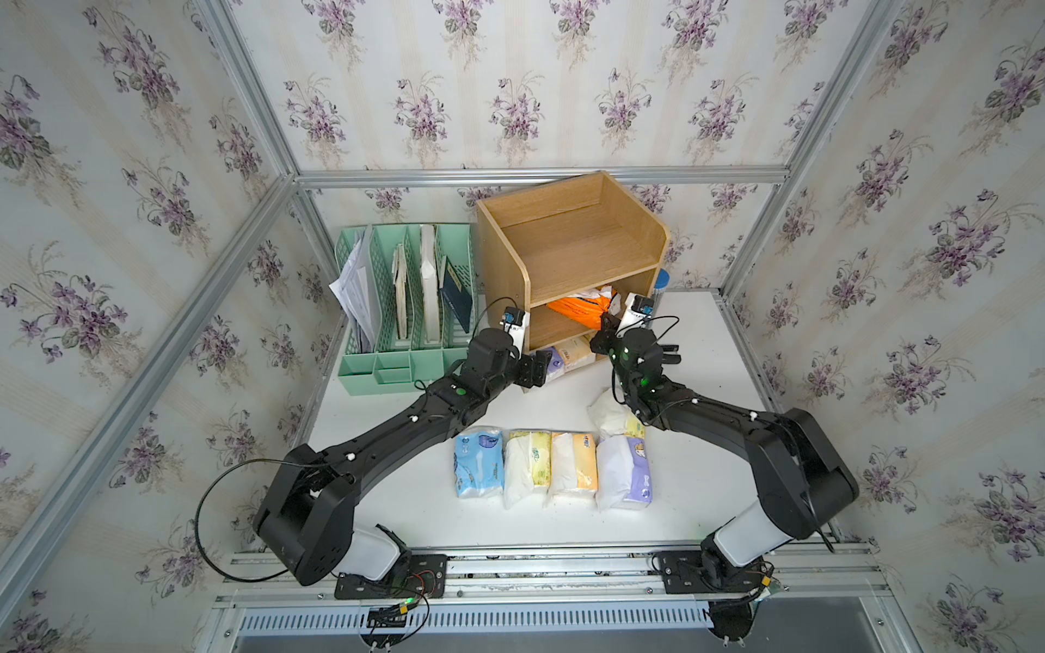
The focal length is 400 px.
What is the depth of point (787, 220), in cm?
100.6
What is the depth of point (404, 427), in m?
0.523
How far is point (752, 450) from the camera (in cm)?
47.5
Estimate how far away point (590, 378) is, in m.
1.019
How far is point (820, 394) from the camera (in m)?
0.910
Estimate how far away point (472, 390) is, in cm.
62.7
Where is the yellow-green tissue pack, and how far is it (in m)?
(526, 453), 0.847 m
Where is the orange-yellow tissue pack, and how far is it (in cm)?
(572, 456), 84.1 cm
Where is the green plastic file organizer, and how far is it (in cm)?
(400, 289), 97.2 cm
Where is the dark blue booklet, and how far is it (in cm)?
(456, 299), 104.1 cm
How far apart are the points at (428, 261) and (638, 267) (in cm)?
46.7
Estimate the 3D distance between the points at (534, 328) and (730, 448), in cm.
48.7
